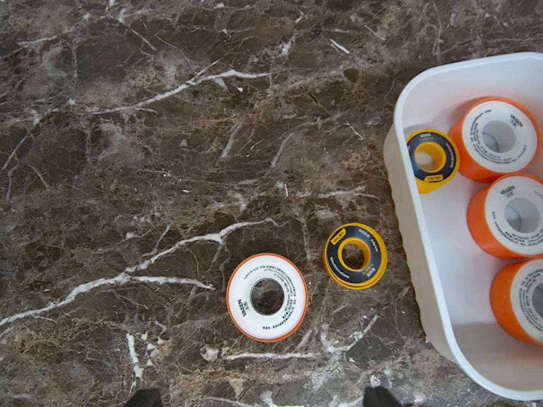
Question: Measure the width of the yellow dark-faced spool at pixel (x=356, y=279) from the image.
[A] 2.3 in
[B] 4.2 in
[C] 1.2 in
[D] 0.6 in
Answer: [A] 2.3 in

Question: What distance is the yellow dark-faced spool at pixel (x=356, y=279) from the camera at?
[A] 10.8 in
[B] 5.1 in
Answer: [A] 10.8 in

